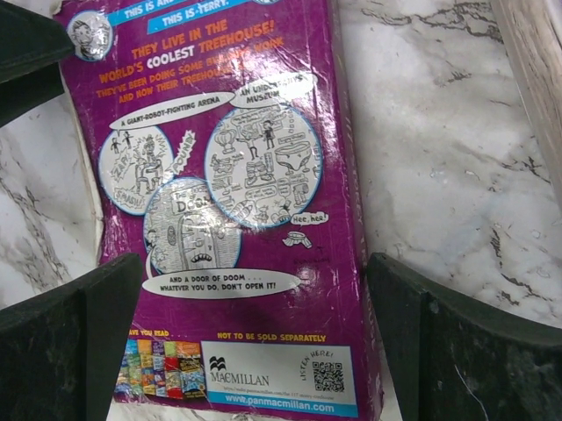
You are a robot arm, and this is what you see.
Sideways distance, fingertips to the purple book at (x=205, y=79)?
Just about 0.020 m left.
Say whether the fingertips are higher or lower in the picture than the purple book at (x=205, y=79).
In the picture, the fingertips appear lower than the purple book at (x=205, y=79).
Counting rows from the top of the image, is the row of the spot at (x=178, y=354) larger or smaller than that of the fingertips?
The row number is larger for the spot at (x=178, y=354).
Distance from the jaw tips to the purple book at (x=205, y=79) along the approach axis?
The purple book at (x=205, y=79) is 0.066 m ahead.
